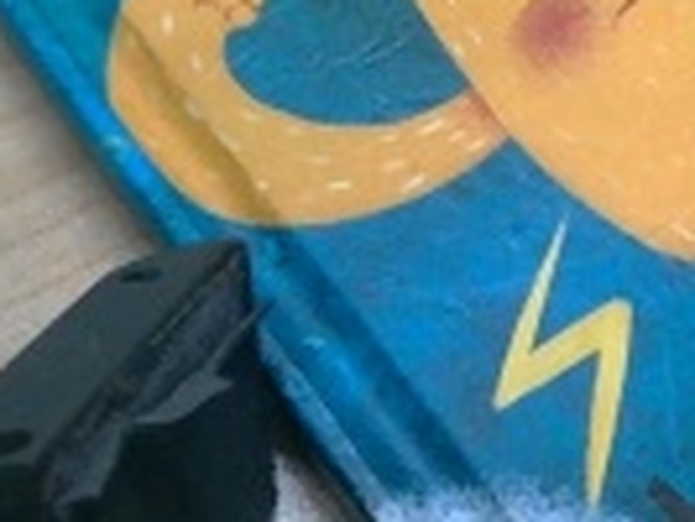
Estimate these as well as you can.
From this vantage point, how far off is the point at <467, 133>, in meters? 0.109 meters
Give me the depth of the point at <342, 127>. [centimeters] 10.8 centimeters
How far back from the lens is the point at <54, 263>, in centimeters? 11.5 centimeters
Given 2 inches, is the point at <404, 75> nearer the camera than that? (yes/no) no
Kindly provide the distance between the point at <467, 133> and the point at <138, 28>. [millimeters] 38 millimeters
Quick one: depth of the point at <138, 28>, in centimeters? 12.5 centimeters
